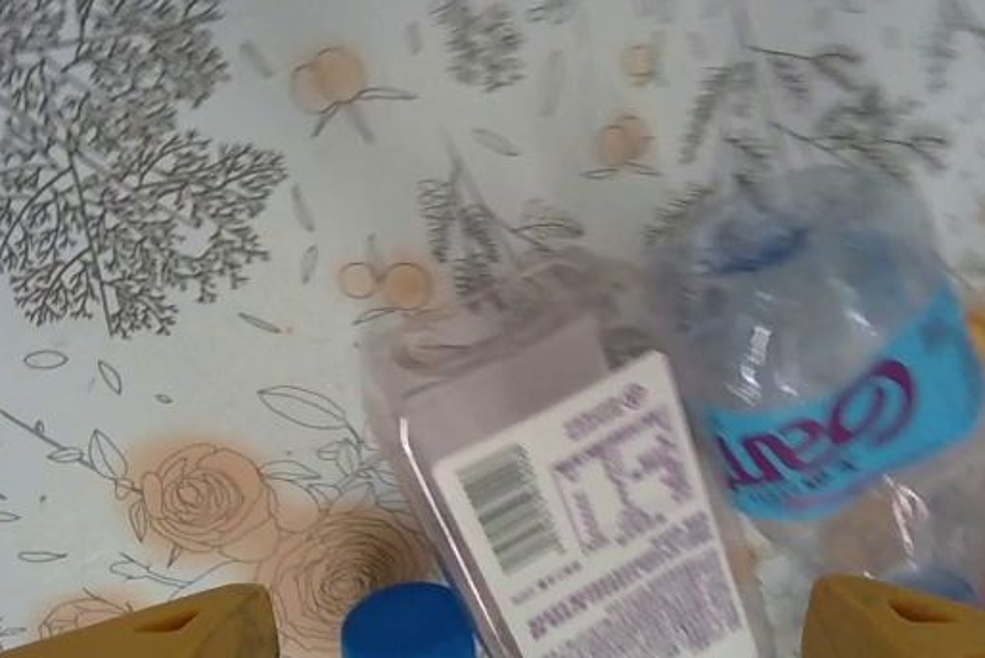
Query: In which direction and by how much should the end effector translate sideways to align with the white label at (581, 547)?
Result: My estimate is 1 cm to the right.
Query: How far in the gripper's pointing direction does the white label at (581, 547) lie beyond the fingertips?
Result: Approx. 6 cm.
